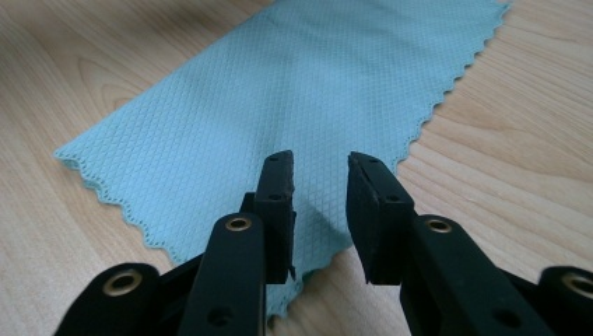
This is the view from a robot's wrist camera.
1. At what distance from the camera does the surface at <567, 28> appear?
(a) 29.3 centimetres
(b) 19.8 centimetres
(b) 19.8 centimetres
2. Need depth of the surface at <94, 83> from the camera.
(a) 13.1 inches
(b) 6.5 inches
(b) 6.5 inches
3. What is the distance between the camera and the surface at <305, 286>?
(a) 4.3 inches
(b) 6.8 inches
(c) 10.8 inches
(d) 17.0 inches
(a) 4.3 inches
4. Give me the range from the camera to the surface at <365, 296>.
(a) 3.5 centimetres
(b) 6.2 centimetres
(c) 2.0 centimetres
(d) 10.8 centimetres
(d) 10.8 centimetres
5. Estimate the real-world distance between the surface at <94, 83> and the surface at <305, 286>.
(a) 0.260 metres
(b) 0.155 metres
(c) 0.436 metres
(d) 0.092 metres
(b) 0.155 metres
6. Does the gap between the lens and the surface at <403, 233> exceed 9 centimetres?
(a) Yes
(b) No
(b) No
